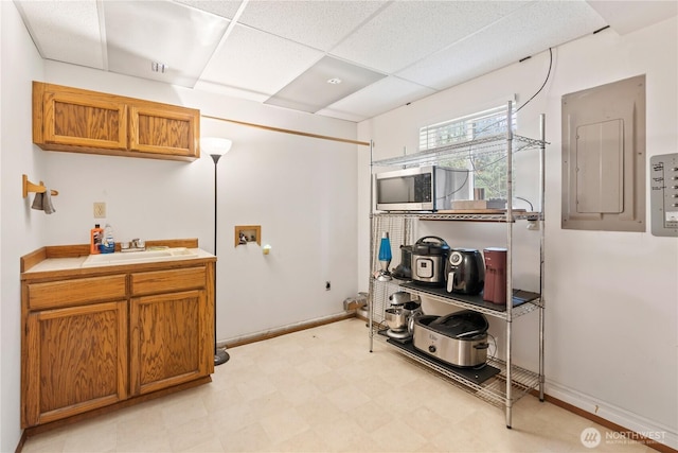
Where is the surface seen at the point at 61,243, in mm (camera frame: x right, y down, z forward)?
(-1962, 120, 2344)

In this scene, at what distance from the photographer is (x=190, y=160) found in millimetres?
2768

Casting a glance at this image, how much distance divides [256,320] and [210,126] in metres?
1.86

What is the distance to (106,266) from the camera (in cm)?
200

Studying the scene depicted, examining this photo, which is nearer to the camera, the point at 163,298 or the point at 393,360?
the point at 163,298

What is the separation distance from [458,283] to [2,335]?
8.12ft

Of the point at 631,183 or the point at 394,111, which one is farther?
the point at 394,111

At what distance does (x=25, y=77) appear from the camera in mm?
1868

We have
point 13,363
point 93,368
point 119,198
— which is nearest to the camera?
point 13,363

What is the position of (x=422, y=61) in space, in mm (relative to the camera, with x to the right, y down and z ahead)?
(585, -1162, 2328)

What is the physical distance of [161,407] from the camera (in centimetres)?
212

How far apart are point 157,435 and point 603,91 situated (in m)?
3.26

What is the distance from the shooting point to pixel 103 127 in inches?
88.7

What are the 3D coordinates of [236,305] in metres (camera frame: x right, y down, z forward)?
(-0.96, 0.74, 3.11)

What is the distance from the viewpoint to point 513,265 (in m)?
2.39

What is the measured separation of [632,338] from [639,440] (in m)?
0.54

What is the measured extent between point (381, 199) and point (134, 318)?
2.01m

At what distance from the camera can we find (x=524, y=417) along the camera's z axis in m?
2.03

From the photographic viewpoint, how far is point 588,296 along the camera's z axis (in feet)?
6.68

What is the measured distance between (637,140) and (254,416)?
273 centimetres

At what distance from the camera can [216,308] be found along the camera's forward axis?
9.84 feet

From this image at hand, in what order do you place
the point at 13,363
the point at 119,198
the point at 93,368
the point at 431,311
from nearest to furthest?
the point at 13,363
the point at 93,368
the point at 119,198
the point at 431,311
